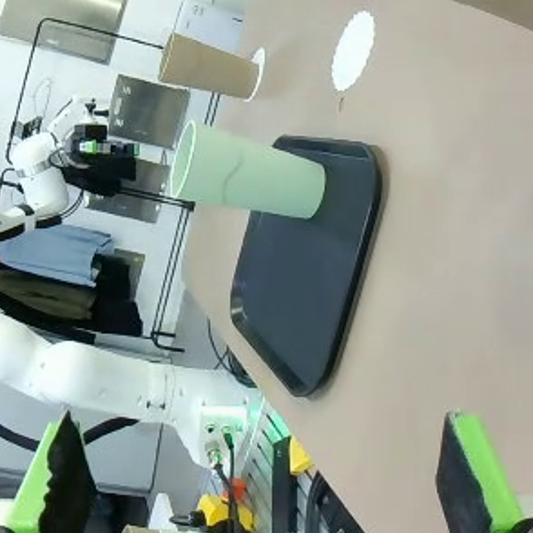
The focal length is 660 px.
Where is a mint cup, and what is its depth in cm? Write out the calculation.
Location: (229, 169)
Endpoints: (176, 158), (322, 194)
Size in pixels = sqrt((322 - 176)^2 + (194 - 158)^2) = 150 px
Real size: about 16.6 cm
Depth = focal length * real size / size in pixels = 660 * 16.6 / 150 = 73.0 cm
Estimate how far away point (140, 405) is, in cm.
111.1
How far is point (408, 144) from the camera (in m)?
0.572
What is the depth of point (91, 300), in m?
4.266
